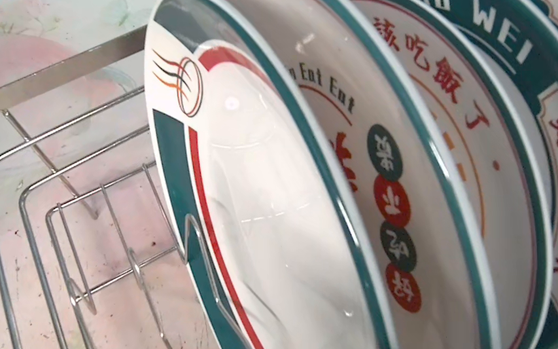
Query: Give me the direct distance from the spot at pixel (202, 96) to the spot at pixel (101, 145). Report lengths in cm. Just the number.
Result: 19.5
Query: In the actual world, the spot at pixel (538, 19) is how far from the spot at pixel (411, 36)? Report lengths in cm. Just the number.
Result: 3.9
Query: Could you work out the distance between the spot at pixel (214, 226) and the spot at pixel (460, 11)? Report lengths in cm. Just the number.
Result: 14.0
